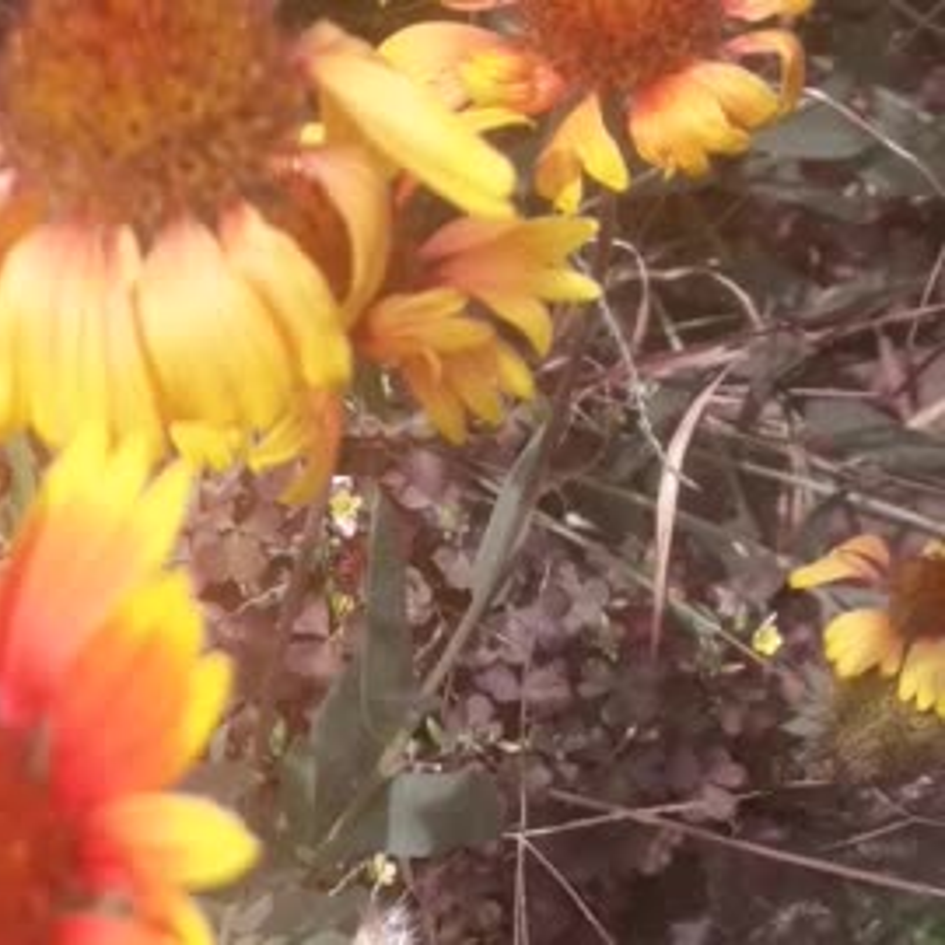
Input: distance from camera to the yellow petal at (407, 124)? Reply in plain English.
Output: It's 32.9 cm away.
